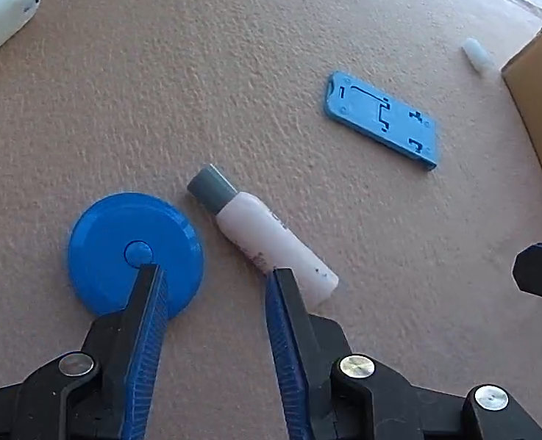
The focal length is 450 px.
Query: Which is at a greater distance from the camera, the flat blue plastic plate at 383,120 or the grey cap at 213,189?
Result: My answer is the flat blue plastic plate.
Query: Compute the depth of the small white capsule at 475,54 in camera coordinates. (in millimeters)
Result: I'd say 336 millimeters.
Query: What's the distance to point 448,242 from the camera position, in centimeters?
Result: The camera is 24 centimeters from point 448,242.
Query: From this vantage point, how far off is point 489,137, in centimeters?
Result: Estimated at 31 centimeters.
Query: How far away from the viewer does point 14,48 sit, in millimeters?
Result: Maybe 170 millimeters.
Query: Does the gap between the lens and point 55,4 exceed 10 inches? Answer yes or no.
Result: No
